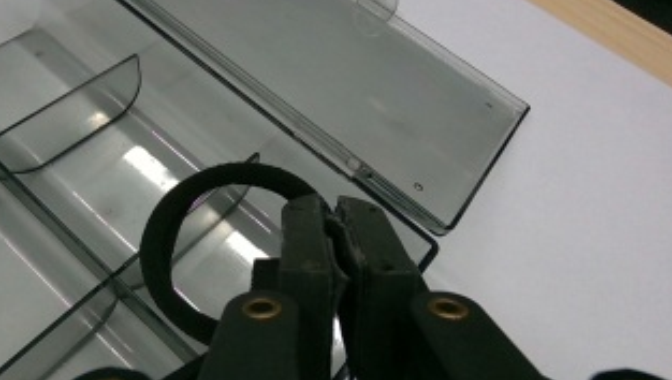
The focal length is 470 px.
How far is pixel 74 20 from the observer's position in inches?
7.58

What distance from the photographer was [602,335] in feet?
0.59

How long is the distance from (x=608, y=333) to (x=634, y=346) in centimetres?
1.0

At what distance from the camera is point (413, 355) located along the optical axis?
0.234 feet

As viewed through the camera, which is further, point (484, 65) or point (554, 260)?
point (484, 65)

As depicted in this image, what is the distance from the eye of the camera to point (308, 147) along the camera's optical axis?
0.14m

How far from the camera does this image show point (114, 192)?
0.16 m

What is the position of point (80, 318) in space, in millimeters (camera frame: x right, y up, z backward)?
(-70, -35, -120)

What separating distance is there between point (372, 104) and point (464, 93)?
0.05m

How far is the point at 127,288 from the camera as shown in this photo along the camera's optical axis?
5.11 inches

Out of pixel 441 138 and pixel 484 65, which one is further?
pixel 484 65

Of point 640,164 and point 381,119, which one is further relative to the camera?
point 640,164

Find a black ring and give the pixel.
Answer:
[190,245]

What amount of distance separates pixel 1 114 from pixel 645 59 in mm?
364

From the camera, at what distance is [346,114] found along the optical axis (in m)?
0.21

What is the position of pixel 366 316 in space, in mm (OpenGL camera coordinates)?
(5, -21, -76)

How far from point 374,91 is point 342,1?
0.06m

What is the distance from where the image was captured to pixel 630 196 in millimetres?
221
